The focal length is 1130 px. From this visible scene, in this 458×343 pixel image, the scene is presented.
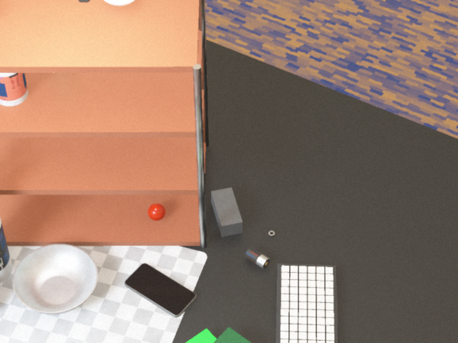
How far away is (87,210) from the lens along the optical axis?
257.3 cm

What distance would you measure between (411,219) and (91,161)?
2.416ft

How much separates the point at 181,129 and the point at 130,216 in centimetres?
38.5

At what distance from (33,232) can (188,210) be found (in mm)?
352

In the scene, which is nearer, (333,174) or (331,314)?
(331,314)

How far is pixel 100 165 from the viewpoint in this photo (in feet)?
7.955

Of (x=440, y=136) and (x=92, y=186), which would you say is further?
(x=440, y=136)

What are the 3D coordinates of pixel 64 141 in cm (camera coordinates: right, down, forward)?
(-35.9, -6.5, 247.1)

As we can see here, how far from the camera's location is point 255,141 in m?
2.734

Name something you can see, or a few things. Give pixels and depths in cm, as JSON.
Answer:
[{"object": "ball", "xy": [156, 211], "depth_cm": 252.3}, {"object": "block", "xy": [226, 211], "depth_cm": 253.9}]

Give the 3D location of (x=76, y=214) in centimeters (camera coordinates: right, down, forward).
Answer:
(-34.7, 9.7, 256.6)

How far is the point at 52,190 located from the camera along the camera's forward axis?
238.0 centimetres

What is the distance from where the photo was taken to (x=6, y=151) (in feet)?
8.050

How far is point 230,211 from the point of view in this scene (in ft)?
8.333

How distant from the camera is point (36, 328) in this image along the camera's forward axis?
2.380 m

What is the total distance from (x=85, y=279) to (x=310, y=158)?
0.623 meters

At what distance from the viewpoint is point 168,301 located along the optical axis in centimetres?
241.4

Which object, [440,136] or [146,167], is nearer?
[146,167]
